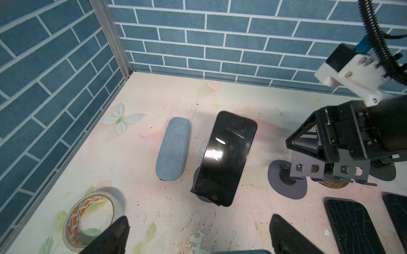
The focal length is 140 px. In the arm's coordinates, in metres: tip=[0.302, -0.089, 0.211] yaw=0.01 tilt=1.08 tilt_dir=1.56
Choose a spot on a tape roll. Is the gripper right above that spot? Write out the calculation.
Tape roll: at (92, 217)
Going straight down, the gripper lands at: (193, 237)
Gap right in the picture: about -0.200 m
Gap up in the picture: about 0.034 m
Picture right, in the arm's axes = (cos(yaw), sin(yaw)) = (cos(0.01), sin(0.01)) = (1.000, 0.010)
Picture up, in the arm's axes = (-sin(yaw), cos(yaw)) = (-0.010, 1.000)
Move = gap right * picture right + gap up * picture up = -0.200 * (1.000, 0.010) + 0.034 * (-0.010, 1.000) = (-0.200, 0.032) m
Target = tip + move = (0.302, -0.089) + (-0.200, 0.032) = (0.102, -0.057) m
Distance to move = sqrt((-0.200)^2 + 0.032^2) = 0.203 m
Lined up (within 0.02 m)? 0.203 >= 0.02, so no
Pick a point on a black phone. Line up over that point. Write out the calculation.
Black phone: at (226, 157)
Going straight down, the gripper lands at: (193, 237)
Gap right in the picture: about 0.054 m
Gap up in the picture: about 0.103 m
Picture right, in the arm's axes = (cos(yaw), sin(yaw)) = (cos(0.01), sin(0.01)) = (1.000, 0.010)
Picture up, in the arm's axes = (-sin(yaw), cos(yaw)) = (-0.010, 1.000)
Move = gap right * picture right + gap up * picture up = 0.054 * (1.000, 0.010) + 0.103 * (-0.010, 1.000) = (0.053, 0.104) m
Target = tip + move = (0.302, -0.089) + (0.053, 0.104) = (0.355, 0.015) m
Distance to move = sqrt(0.053^2 + 0.104^2) = 0.117 m
Lined up before moving (within 0.02 m)? 0.117 >= 0.02, so no
